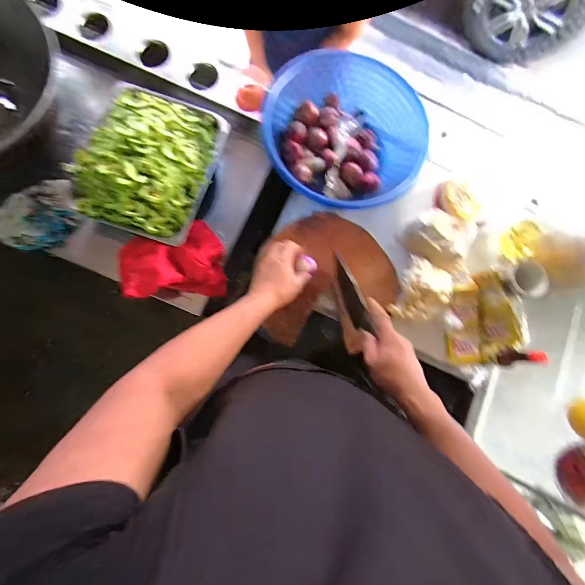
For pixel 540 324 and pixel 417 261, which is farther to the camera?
pixel 540 324

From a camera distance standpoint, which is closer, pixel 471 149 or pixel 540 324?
pixel 540 324

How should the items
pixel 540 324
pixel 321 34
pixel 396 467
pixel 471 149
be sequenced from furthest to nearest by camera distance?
1. pixel 471 149
2. pixel 321 34
3. pixel 540 324
4. pixel 396 467

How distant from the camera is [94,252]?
71.7 cm

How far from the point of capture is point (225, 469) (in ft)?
0.801

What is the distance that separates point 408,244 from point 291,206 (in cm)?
29.3

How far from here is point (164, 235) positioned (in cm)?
65.0

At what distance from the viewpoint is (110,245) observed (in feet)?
2.433

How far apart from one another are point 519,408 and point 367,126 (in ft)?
2.623

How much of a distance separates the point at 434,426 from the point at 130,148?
70.4 centimetres

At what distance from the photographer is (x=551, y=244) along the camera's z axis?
0.760m

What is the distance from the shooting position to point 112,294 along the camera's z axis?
0.750 m

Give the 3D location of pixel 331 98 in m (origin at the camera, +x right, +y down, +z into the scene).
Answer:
(0.088, -0.441, 0.690)

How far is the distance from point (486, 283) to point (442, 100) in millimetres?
2263

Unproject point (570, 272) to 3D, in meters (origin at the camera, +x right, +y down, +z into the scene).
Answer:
(0.652, -0.047, 0.715)

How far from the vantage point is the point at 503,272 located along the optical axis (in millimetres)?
669

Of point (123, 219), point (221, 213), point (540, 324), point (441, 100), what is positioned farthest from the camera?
point (441, 100)

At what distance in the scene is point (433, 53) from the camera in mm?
2168

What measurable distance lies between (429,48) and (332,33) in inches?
59.51

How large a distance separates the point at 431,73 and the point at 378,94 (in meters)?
2.088

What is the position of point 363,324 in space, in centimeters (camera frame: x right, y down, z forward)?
(13.5, 6.1, 57.9)

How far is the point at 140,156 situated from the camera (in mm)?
584

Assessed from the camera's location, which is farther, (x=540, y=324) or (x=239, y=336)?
(x=540, y=324)
